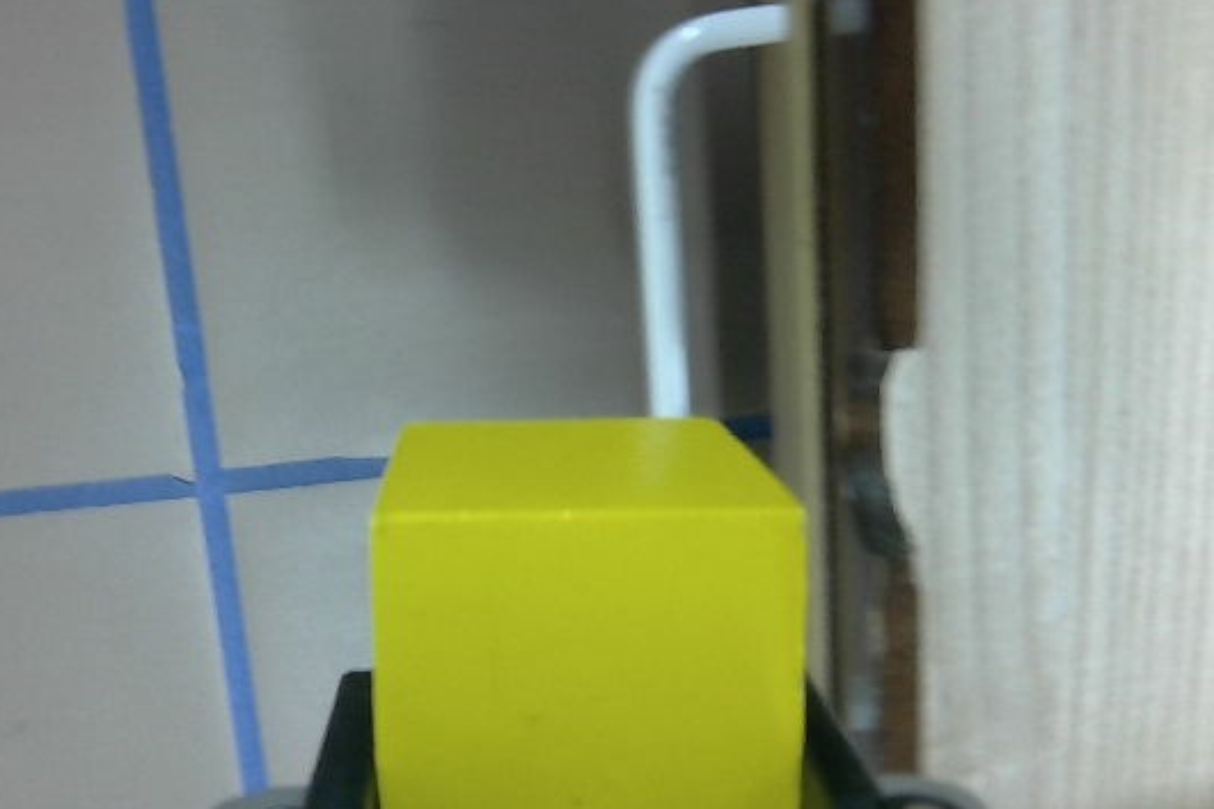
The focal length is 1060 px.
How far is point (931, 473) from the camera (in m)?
0.272
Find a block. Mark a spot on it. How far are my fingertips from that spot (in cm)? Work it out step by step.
Where the fingertips would meet: pixel (569, 724), depth ~ 16.0 cm
Block: pixel (589, 580), depth ~ 12.5 cm
Forward = object depth - fingertip depth = 12.5 - 16.0 = -3.5 cm
Right of the fingertips ~ 0.0 cm
Down from the fingertips ~ -3.0 cm
Total distance = sqrt(forward**2 + right**2 + down**2) = sqrt((-3.5)**2 + 0.0**2 + (-3.0)**2) = 4.6 cm
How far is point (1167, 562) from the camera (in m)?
0.280
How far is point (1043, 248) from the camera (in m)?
0.261
